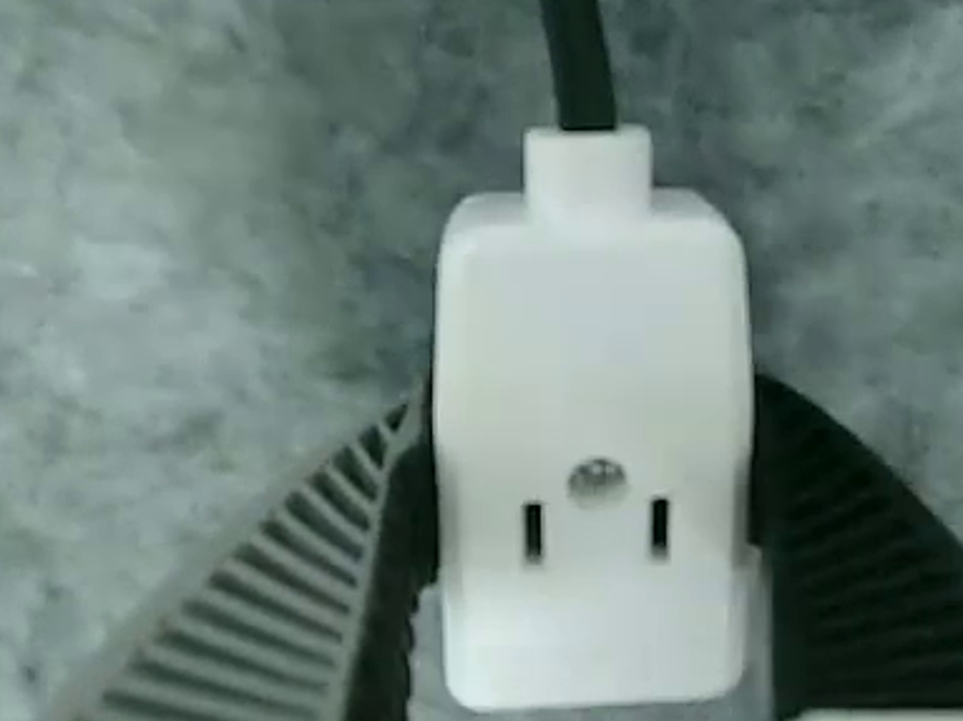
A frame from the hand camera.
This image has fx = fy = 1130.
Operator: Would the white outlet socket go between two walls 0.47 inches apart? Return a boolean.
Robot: false
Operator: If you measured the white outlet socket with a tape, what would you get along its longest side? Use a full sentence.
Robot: The longest measurement of the white outlet socket is around 2.1 inches.
